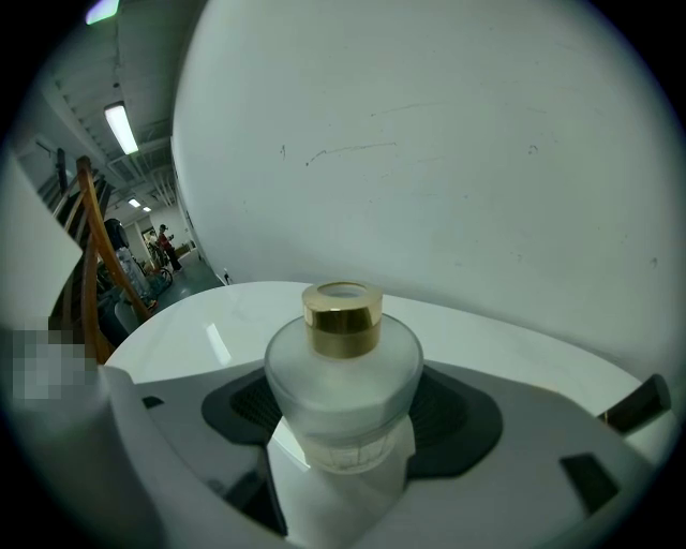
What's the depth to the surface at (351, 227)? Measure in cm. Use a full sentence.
Looking through the camera, the surface at (351, 227) is about 22.3 centimeters away.
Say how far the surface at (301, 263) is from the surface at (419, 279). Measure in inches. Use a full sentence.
The actual distance between the surface at (301, 263) and the surface at (419, 279) is close to 9.9 inches.
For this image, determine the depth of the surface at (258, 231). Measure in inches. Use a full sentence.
In camera coordinates, the surface at (258, 231) has a depth of 16.7 inches.
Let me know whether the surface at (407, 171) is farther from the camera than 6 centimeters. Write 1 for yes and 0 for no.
1
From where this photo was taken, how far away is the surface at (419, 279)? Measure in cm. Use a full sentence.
The distance between the lens and the surface at (419, 279) is 19.3 centimeters.
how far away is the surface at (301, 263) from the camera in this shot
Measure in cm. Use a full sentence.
Looking through the camera, the surface at (301, 263) is about 35.4 centimeters away.
